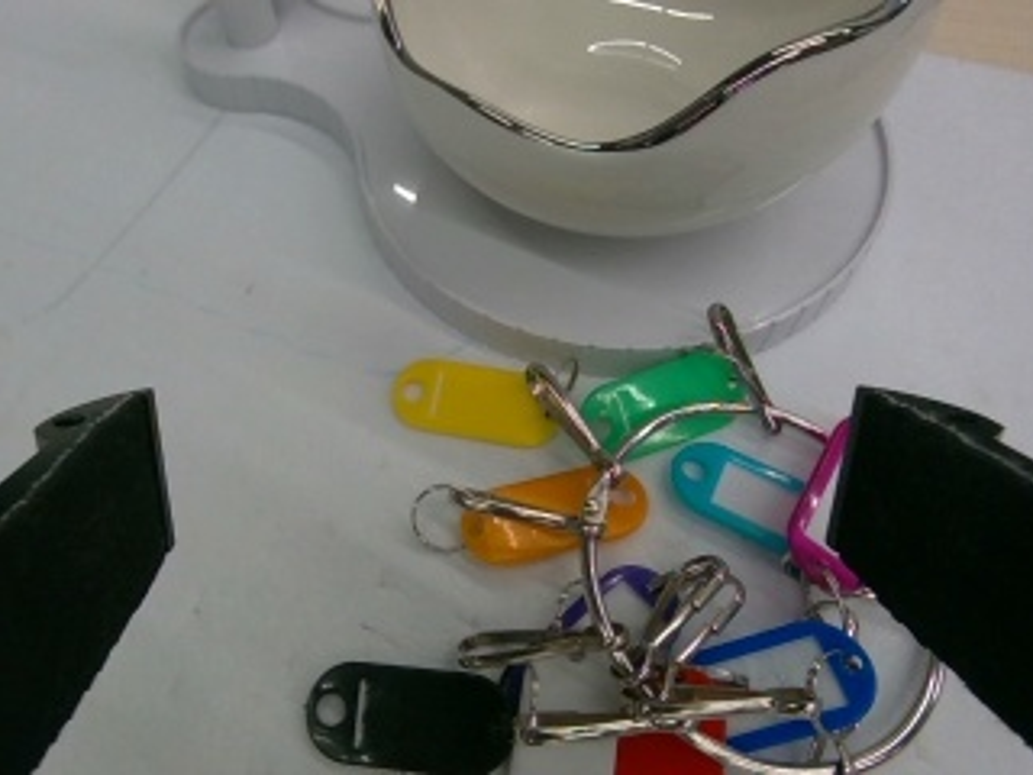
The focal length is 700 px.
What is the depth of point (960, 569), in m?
0.075
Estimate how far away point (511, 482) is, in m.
0.187
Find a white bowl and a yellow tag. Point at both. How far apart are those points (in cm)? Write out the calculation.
White bowl: pixel (644, 98), depth ≈ 21.8 cm
Yellow tag: pixel (472, 402), depth ≈ 19.7 cm
Gap in the image plane ≈ 10.9 cm
Depth gap = 21.8 − 19.7 = 2.1 cm
Total distance = √(gap in the image plane² + depth gap²) = √(10.9² + 2.1²) = 11.1 cm
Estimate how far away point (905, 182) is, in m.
0.227
